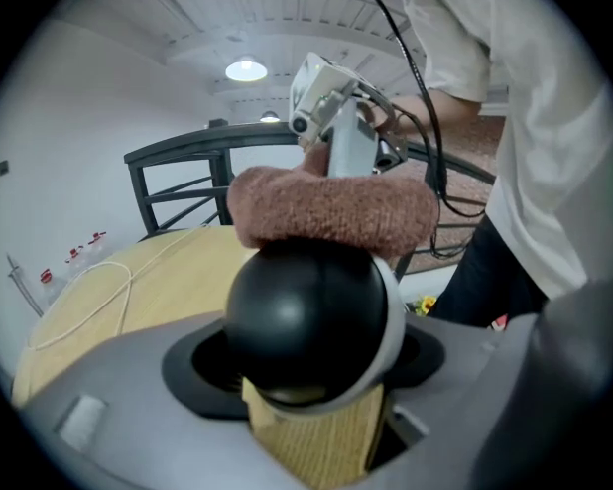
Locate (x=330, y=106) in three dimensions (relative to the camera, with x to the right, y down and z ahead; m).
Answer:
(0.024, -0.131, 0.108)

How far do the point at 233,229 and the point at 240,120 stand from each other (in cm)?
432.4

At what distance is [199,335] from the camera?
66mm

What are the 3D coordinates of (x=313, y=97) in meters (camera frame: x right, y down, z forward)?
(0.008, -0.149, 0.112)

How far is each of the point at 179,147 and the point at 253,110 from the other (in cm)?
396.8

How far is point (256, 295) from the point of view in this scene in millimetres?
74

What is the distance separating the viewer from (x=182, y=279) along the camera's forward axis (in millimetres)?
176

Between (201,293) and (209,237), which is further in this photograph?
(209,237)

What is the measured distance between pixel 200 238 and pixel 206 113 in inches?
132.43

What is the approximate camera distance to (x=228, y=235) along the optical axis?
285mm

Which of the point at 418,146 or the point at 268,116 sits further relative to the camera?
the point at 268,116

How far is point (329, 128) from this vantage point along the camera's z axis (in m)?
0.115

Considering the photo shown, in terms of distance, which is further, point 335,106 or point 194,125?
point 194,125

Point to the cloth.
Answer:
[329,213]

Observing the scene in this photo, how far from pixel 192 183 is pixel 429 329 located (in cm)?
130.3

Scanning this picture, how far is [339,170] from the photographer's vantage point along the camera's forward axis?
84 millimetres

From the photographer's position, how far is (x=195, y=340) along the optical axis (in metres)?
0.061

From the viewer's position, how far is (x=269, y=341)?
0.219 ft
